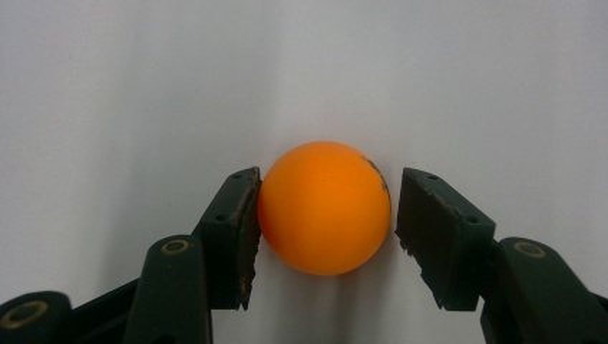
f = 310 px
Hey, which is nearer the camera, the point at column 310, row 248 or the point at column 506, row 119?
the point at column 310, row 248
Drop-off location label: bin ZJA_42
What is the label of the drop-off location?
bin ZJA_42
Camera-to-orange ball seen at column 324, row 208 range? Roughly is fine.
approximately 7 centimeters
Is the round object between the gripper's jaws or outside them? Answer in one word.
Between
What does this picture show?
An orange ball sits between the two dark jaws of a gripper, against a plain pale background.
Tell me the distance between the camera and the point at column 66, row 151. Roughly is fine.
approximately 13 centimeters
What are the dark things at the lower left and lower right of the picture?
Gripper jaws
